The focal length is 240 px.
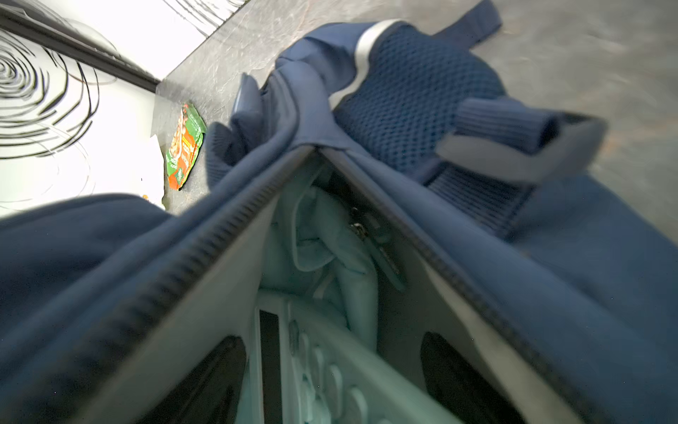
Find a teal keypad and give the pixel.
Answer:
[329, 374]

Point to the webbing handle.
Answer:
(505, 124)

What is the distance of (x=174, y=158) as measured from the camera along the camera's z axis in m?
0.478

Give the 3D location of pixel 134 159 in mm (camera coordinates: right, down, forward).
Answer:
(-529, -127, 634)

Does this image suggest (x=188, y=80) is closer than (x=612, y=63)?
No

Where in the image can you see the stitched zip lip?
(205,257)

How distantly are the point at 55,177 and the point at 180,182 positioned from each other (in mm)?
338

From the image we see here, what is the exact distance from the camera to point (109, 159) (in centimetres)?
59.6

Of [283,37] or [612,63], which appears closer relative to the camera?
[612,63]

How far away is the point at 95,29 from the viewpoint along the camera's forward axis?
526mm

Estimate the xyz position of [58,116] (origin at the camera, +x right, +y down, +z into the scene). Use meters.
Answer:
(-0.617, -0.199, 0.532)

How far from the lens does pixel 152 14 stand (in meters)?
0.473

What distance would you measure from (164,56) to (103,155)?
27.7 cm

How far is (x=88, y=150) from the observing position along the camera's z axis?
22.35 inches

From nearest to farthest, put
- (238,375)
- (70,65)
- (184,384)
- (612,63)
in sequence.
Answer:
(184,384) → (238,375) → (612,63) → (70,65)

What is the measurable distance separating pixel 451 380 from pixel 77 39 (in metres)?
0.882

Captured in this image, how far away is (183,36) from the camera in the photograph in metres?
0.514

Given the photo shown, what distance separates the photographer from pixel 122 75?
1.987ft

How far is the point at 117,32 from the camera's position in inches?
20.75

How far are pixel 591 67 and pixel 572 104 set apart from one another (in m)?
0.020
